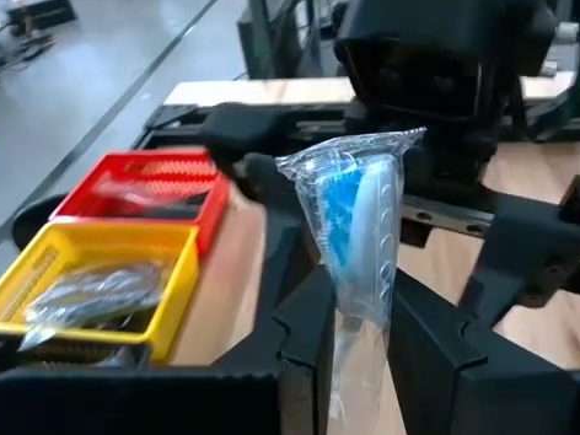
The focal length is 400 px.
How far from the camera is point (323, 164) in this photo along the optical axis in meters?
0.09

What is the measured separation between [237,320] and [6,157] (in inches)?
101.56

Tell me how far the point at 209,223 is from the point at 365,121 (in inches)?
10.44

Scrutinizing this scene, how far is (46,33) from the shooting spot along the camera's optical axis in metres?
3.87

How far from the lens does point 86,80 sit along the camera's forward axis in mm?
3037

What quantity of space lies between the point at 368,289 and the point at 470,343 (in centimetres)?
3.4

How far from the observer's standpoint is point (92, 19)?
409.8 centimetres

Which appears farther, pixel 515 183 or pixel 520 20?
pixel 515 183

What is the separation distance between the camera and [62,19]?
399.8 cm

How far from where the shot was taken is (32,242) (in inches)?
14.78

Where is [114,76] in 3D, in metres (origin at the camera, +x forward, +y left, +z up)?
(3.009, 1.267, 1.024)

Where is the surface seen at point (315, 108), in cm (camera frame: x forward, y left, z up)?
(56.2, -3.6, 15.3)

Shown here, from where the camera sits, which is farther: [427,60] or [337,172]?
[427,60]

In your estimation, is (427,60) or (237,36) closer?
(427,60)

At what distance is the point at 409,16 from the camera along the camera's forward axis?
11.9 cm

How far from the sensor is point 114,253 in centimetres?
40.1
